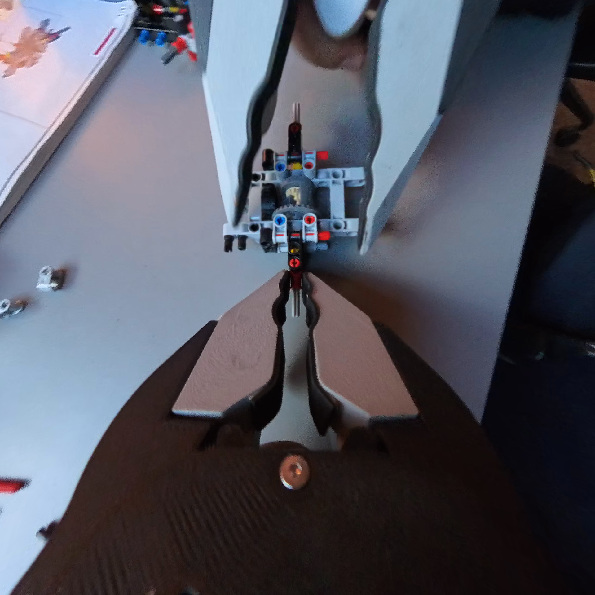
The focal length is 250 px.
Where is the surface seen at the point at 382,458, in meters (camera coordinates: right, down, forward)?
(0.018, 0.034, 0.052)

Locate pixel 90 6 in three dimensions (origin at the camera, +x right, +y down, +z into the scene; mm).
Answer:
(-180, -254, 218)

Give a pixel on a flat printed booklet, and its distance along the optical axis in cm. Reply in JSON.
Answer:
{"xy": [45, 67], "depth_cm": 20.4}

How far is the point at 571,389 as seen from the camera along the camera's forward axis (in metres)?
0.154

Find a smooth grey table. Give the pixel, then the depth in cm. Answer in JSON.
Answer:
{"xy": [112, 193], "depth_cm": 17.8}

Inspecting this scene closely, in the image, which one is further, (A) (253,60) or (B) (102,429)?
(B) (102,429)

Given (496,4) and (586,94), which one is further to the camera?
(586,94)

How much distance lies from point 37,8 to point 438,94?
36.1cm

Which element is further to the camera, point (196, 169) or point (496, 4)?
point (196, 169)

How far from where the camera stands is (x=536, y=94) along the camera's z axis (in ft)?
0.571

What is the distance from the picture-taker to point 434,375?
0.074 metres

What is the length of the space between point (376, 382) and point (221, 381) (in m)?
0.045

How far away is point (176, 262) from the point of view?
0.535 ft

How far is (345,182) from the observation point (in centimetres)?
14.9

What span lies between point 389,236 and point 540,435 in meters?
0.170

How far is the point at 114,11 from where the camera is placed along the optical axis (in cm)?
21.3

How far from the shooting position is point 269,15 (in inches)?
3.40

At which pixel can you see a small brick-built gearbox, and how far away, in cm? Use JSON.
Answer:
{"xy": [299, 199], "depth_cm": 14.4}

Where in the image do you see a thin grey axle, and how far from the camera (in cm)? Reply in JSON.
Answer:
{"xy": [295, 306], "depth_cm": 14.1}

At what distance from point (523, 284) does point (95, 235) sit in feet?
1.039

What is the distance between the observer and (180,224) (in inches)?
6.67
